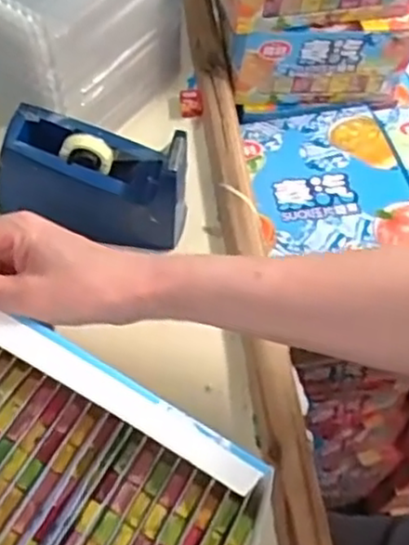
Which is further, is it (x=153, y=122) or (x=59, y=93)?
(x=153, y=122)

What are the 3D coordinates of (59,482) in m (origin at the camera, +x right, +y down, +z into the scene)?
(-0.078, 0.110, 0.382)

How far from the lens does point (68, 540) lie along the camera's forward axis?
37.0cm

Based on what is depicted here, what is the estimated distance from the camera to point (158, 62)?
552 mm

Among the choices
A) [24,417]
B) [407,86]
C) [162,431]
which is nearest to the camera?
[162,431]

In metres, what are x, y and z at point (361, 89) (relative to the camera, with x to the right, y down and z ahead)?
(0.142, -0.166, 0.615)

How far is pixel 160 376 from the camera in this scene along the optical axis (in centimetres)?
45.9

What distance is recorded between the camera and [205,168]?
541 mm

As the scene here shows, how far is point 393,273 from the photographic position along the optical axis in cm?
37.0

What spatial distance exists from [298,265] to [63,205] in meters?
0.18

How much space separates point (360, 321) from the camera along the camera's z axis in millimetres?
372

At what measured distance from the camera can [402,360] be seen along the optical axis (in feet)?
1.24

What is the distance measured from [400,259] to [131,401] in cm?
15.8

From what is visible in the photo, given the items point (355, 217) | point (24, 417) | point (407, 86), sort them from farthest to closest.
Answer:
point (407, 86)
point (355, 217)
point (24, 417)

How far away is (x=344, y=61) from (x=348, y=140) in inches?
2.70

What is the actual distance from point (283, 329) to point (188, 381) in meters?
0.10

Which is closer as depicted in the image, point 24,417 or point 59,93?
point 24,417

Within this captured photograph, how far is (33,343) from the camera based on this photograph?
372 mm

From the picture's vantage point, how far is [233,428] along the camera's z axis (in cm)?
45.4

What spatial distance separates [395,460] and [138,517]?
535 millimetres

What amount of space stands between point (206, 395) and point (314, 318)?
0.369 ft

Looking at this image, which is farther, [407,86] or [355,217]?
[407,86]

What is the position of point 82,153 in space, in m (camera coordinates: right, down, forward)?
(-0.083, -0.081, 0.454)
